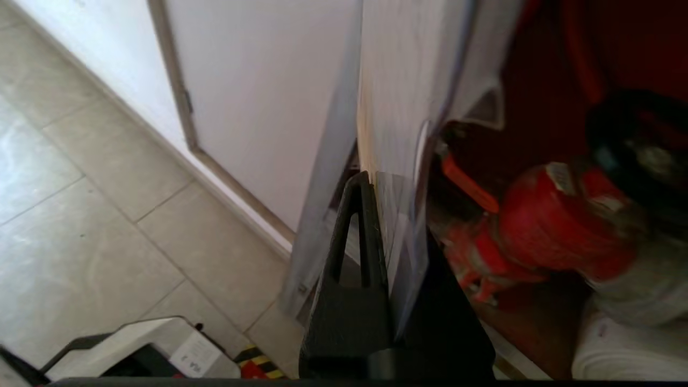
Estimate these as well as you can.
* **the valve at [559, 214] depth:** 300 mm.
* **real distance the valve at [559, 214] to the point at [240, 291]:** 1201 mm.
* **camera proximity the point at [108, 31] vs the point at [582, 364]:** The point at [582, 364].
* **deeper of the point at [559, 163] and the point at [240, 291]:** The point at [240, 291].
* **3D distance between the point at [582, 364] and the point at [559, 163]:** 234 mm.
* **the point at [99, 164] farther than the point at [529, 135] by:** 1010 mm.
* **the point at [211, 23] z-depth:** 747 mm.
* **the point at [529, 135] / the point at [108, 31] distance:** 1246 mm.
